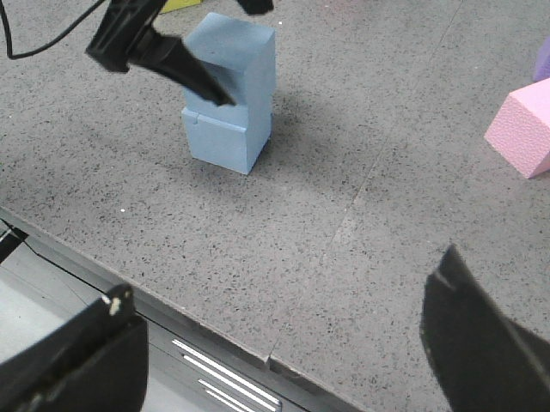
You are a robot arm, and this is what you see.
Is the block at (518, 132) located at the right of the gripper, in this picture? Write 1 for yes and 0 for no.
1
Determine the axial distance between the fingertips and the block at (518, 132). Use a full sentence.
Moving straight along its axis, the tool tip reaches the level of the block at (518, 132) after 29.0 cm.
